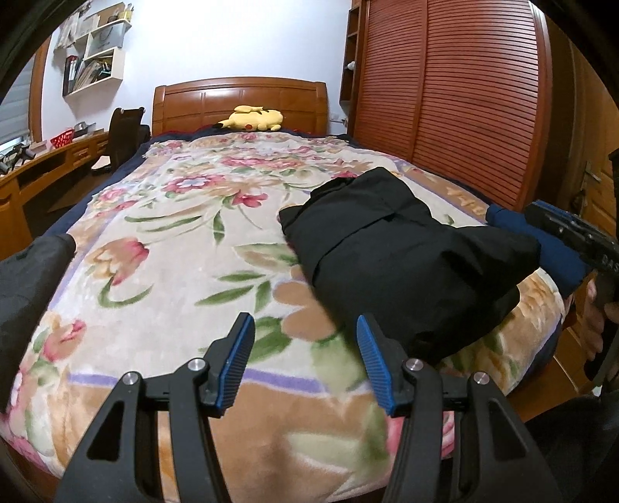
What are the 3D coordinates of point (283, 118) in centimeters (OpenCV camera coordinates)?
(-19.5, -110.5, 166.6)

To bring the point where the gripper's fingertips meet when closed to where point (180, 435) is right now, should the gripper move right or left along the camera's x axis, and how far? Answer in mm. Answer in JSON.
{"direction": "left", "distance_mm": 32}

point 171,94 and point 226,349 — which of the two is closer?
point 226,349

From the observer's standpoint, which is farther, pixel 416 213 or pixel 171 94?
pixel 171 94

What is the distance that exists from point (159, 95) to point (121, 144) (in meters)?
0.749

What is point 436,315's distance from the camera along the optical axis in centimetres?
16.3

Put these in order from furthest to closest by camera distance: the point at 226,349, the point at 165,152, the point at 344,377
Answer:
1. the point at 165,152
2. the point at 344,377
3. the point at 226,349

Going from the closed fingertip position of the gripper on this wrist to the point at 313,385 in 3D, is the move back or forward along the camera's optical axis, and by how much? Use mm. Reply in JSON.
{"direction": "forward", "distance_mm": 52}

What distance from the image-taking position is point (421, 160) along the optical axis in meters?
1.048

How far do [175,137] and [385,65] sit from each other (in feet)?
4.913

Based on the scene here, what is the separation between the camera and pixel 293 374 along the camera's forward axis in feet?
0.632

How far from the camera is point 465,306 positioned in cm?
15.8

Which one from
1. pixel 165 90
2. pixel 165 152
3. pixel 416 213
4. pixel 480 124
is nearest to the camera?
pixel 416 213

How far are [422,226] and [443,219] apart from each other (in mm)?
434

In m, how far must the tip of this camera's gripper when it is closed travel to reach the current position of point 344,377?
0.100

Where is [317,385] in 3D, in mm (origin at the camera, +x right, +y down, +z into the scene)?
(9, 110, 184)

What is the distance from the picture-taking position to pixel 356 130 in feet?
5.199

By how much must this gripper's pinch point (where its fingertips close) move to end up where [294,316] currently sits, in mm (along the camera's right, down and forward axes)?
(-15, 33, 133)

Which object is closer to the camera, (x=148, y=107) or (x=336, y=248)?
(x=336, y=248)

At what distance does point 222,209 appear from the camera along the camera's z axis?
20.12 inches

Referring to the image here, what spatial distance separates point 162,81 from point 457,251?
7.169 ft

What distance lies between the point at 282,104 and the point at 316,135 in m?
0.384

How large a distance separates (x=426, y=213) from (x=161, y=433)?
33.8cm

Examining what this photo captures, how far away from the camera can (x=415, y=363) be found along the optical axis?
7.3cm

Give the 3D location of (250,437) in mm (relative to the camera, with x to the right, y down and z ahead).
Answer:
(-43, 136, 137)

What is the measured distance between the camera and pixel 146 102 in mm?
1281

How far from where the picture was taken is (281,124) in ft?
5.054
